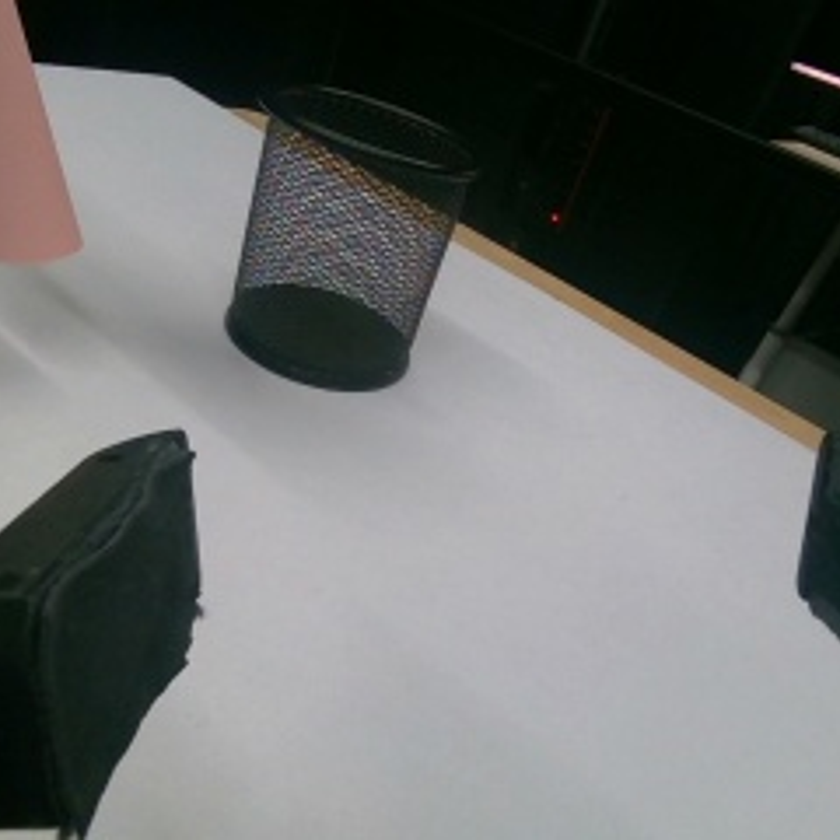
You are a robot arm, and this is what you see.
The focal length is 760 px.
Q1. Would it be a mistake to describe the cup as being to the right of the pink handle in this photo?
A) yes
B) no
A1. B) no

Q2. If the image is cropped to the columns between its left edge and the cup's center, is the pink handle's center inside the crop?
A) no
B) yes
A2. B) yes

